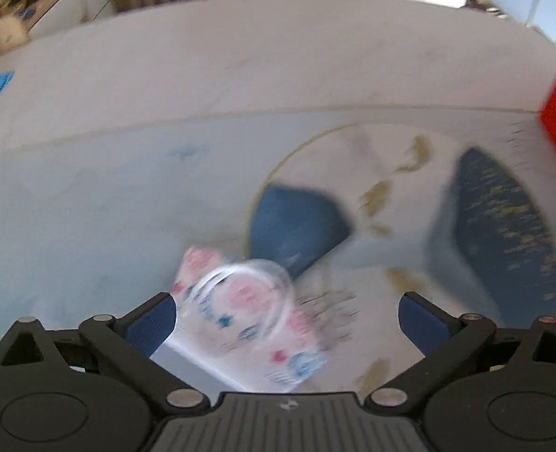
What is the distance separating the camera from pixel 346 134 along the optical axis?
0.292 metres

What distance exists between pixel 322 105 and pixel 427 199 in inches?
5.28

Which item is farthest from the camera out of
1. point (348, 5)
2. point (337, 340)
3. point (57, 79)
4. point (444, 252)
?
point (348, 5)

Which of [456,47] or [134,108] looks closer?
[134,108]

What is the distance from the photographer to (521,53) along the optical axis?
1.270 feet

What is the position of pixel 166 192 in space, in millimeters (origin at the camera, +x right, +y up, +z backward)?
(-89, 27, -267)

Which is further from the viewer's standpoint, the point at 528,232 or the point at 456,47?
the point at 456,47

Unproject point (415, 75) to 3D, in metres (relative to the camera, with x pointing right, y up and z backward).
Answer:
(0.153, 0.167, -0.341)

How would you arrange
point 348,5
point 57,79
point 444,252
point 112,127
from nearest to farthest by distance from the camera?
point 444,252 → point 112,127 → point 57,79 → point 348,5

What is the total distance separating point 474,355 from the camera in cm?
7.3

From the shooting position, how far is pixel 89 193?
270 mm

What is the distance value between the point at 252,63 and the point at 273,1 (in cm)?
18.5

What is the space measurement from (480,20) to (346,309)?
21.59 inches

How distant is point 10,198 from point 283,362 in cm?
30.3

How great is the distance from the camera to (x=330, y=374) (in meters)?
0.191

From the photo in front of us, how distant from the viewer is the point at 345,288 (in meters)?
0.220

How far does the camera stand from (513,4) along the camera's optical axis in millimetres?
1875

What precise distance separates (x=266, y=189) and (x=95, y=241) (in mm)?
140

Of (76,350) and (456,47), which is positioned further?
(456,47)

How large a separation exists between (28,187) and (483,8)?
3213 millimetres

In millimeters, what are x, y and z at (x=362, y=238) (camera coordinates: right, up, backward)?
(59, -9, -239)

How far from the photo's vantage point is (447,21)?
42.4cm

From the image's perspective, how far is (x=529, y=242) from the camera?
0.747 ft
